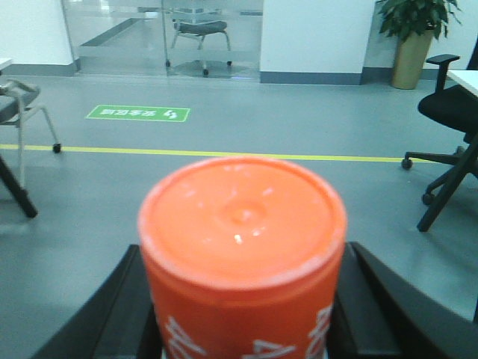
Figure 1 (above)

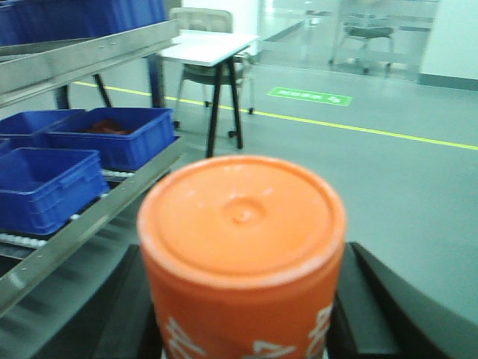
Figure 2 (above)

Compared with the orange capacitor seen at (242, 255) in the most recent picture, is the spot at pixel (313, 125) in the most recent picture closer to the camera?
no

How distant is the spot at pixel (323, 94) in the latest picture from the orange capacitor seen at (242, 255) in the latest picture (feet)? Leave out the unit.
12.6

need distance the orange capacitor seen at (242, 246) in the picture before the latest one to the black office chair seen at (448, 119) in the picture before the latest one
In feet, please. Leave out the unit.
6.1

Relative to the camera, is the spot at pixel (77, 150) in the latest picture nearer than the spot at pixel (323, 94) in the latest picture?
yes

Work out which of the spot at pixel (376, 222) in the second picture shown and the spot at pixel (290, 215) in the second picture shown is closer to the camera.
spot at pixel (290, 215) in the second picture shown

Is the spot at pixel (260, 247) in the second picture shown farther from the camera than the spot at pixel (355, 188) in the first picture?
no

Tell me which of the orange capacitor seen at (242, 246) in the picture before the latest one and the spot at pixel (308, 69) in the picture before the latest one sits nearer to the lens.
orange capacitor seen at (242, 246) in the picture before the latest one

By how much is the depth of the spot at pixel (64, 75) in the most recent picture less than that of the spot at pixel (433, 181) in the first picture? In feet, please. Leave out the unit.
3.5

